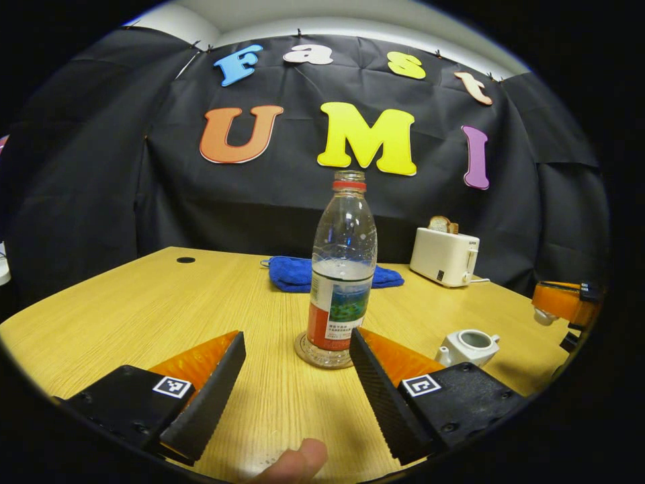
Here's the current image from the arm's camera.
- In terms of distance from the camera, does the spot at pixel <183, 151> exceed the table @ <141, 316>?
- yes
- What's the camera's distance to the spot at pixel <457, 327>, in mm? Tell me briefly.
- Looking through the camera, the spot at pixel <457, 327> is about 295 millimeters away.
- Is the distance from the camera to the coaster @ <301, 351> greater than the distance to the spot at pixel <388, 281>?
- no
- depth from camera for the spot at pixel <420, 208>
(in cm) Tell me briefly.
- From the lens, the spot at pixel <420, 208> is about 66 centimeters away.
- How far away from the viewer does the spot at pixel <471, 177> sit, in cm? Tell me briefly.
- In this image, the depth of the spot at pixel <471, 177> is roughly 62 centimeters.
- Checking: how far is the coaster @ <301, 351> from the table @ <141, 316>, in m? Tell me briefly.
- Measured in 3D, the distance from the coaster @ <301, 351> to the table @ <141, 316> is 0.23 meters.
